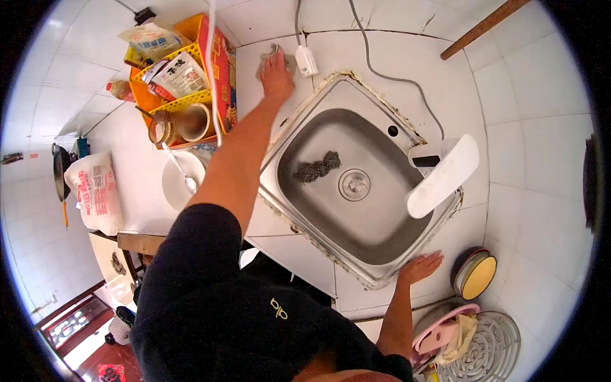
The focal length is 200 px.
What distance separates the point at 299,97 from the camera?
1.650ft

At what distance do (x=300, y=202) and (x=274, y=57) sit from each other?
0.457 m

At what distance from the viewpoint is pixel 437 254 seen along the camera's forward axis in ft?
1.620

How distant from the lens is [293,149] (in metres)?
0.628

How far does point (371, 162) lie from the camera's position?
648 millimetres

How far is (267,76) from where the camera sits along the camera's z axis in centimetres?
46.7

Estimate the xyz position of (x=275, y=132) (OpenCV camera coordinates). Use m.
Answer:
(-0.064, -0.141, 0.517)

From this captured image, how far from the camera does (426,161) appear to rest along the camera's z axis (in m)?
0.442

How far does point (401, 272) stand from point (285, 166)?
0.511m

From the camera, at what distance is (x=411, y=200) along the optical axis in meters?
0.261

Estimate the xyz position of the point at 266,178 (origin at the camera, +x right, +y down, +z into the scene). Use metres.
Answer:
(-0.092, -0.017, 0.544)

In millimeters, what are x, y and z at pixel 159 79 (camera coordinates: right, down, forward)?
(-338, -255, 331)

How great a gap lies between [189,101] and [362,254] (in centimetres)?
70.2

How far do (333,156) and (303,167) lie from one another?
108 millimetres

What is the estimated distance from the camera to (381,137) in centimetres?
58.8

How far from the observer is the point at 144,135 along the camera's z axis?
55.5cm
